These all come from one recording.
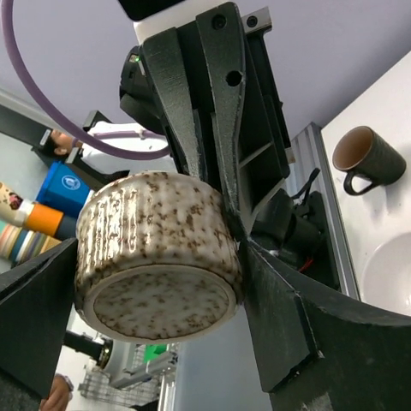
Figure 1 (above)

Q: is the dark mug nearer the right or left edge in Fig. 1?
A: Right
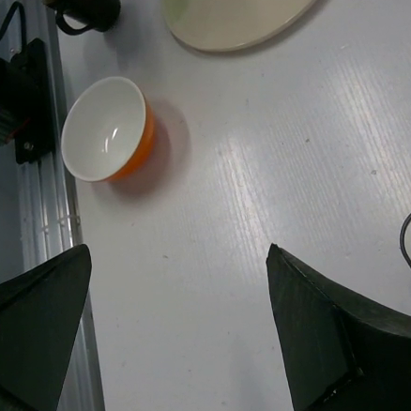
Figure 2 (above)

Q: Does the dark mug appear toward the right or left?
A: Left
